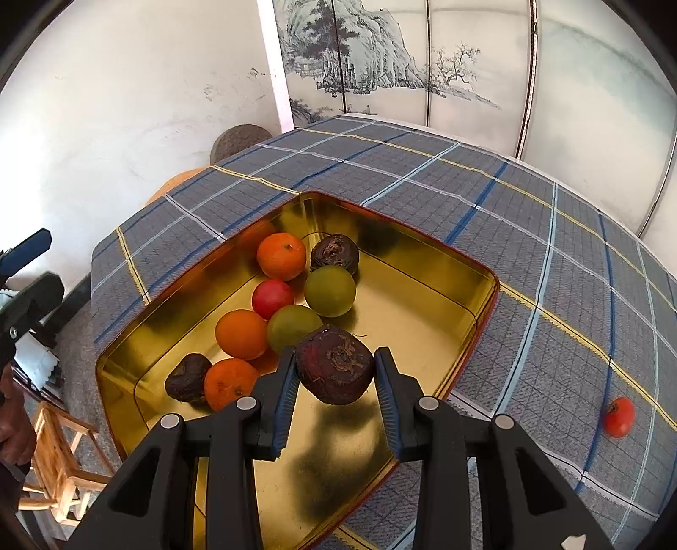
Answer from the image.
* **shallower of the spot at (x=208, y=138) and the dark brown fruit located at (x=334, y=365):** The dark brown fruit located at (x=334, y=365).
* **pixel of the gold tin tray:** (x=423, y=322)
